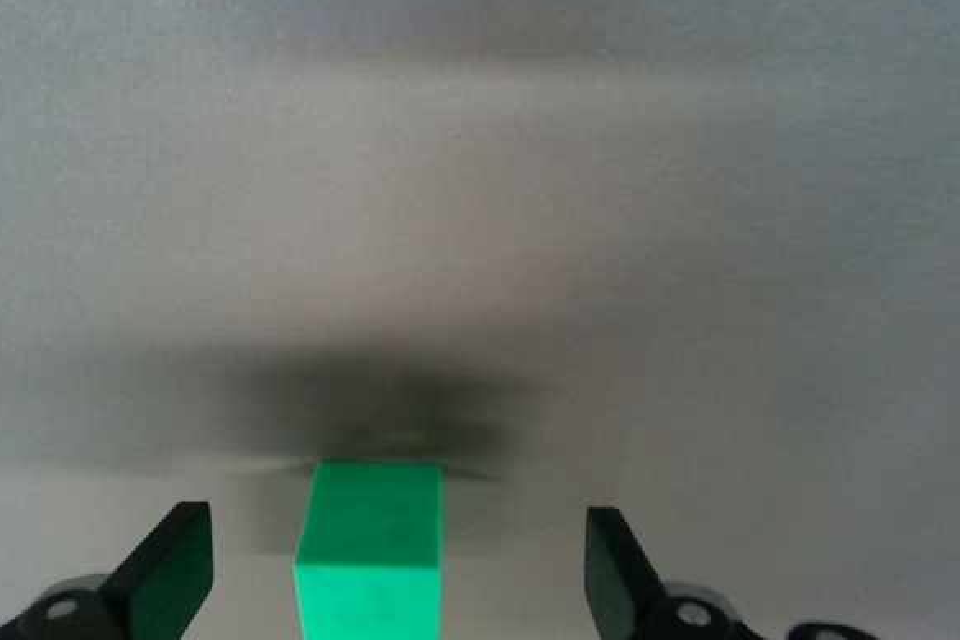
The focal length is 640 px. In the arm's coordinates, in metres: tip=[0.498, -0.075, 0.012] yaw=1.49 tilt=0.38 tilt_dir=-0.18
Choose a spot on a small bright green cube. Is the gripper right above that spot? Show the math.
Small bright green cube: at (366, 568)
Going straight down, the gripper lands at: (400, 546)
Offset right in the image ≈ -0.006 m
Offset up in the image ≈ 0.010 m (measured parallel to the ground, though from here the point appears below the landing spot)
Image right, in the arm's axes = (cos(yaw), sin(yaw)) = (cos(1.49), sin(1.49)) = (0.081, 0.997)
Image up, in the arm's axes = (-sin(yaw), cos(yaw)) = (-0.997, 0.081)
Move = offset right × image right + offset up × image up = -0.006 × (0.081, 0.997) + 0.010 × (-0.997, 0.081) = (-0.010, -0.005) m
New position = tip + move = (0.498, -0.075) + (-0.010, -0.005) = (0.488, -0.080) m
Length of the move = √((-0.010)² + (-0.005)²) = 0.011 m
Lined up (within 0.02 m)? 0.011 < 0.02, so yes
